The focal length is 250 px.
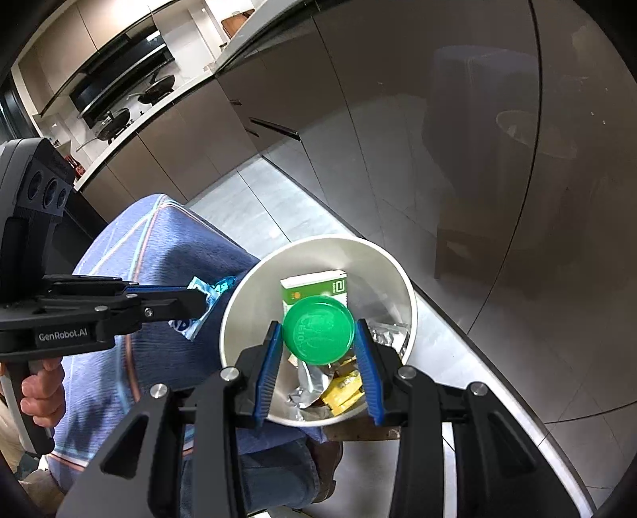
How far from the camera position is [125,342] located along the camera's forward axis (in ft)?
0.48

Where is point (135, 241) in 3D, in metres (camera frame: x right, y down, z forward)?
(-0.233, -0.030, 0.245)

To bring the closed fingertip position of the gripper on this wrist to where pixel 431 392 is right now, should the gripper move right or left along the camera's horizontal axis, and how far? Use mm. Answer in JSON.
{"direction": "right", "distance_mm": 35}

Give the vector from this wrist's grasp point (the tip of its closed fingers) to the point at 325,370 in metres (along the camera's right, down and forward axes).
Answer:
(0.005, 0.085, 0.136)

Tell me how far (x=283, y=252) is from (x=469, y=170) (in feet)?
0.82

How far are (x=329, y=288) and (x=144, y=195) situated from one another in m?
1.73

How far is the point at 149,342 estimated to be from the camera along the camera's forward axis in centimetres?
16.0

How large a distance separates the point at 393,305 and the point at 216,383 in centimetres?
22.8

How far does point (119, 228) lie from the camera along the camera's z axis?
333mm

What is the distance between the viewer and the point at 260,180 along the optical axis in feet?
4.70

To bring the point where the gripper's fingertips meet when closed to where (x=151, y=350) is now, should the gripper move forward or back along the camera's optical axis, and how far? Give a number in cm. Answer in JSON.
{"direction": "forward", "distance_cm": 3.1}

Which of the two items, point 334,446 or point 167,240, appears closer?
point 167,240

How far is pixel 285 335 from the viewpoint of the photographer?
4.94 inches

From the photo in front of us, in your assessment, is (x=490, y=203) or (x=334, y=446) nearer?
(x=490, y=203)

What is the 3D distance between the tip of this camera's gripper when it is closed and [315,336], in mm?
7

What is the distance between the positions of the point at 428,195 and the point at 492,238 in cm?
12.8

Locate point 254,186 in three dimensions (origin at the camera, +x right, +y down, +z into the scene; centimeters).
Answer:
(-39.9, -48.0, 141.5)

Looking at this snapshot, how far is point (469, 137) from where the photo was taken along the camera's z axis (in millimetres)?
209

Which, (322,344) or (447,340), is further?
(447,340)

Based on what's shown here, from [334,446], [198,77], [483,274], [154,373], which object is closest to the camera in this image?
[154,373]

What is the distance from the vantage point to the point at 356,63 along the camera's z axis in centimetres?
26.8

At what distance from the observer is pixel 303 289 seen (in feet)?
0.94

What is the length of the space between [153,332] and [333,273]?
208 mm

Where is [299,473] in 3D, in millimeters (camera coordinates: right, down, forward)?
(-37, 374, 320)

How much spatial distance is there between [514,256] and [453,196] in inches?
4.82

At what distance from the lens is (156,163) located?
1281 millimetres

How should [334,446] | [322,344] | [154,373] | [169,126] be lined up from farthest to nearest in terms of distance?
[169,126] > [334,446] > [154,373] > [322,344]
